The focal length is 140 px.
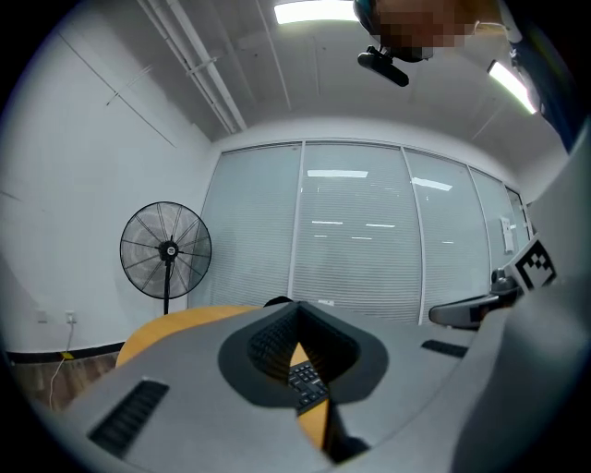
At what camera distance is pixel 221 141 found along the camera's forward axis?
153.8cm

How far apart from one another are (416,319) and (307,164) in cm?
167.7

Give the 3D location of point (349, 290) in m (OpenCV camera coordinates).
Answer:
(0.397, 0.411, 0.964)

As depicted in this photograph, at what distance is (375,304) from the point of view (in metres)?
0.91

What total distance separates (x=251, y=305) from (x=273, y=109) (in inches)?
94.76

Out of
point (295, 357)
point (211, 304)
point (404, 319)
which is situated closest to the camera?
point (295, 357)

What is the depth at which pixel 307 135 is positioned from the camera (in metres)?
1.33

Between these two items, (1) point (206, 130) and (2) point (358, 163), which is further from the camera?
(1) point (206, 130)

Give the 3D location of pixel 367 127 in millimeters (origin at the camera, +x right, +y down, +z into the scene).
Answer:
(812, -1260, 1252)

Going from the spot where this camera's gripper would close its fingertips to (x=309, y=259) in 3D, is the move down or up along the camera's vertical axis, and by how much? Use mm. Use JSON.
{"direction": "down", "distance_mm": 128}

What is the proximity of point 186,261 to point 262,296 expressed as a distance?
0.71m

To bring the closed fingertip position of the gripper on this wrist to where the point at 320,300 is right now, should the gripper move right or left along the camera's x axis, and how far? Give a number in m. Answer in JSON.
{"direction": "right", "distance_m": 0.173}

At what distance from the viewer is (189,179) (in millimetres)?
1272

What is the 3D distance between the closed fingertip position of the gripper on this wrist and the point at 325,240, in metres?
0.99

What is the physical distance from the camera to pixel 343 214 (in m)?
1.10

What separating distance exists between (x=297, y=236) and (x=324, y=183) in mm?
544

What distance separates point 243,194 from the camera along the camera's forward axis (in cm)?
129.7

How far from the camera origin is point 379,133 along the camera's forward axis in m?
1.21

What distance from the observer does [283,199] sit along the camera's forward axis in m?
1.22

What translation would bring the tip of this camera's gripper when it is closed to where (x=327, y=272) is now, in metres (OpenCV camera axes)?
(0.226, 0.222, 0.914)

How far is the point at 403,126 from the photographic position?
1.19 metres

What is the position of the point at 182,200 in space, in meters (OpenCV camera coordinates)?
(-1.207, -0.381, 1.196)

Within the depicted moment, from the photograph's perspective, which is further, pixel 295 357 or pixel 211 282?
pixel 211 282

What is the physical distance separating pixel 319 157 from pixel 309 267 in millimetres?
1054

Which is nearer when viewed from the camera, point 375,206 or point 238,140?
point 375,206

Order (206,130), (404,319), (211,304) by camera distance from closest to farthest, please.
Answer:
(404,319) < (211,304) < (206,130)

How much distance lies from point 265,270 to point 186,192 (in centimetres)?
122.2
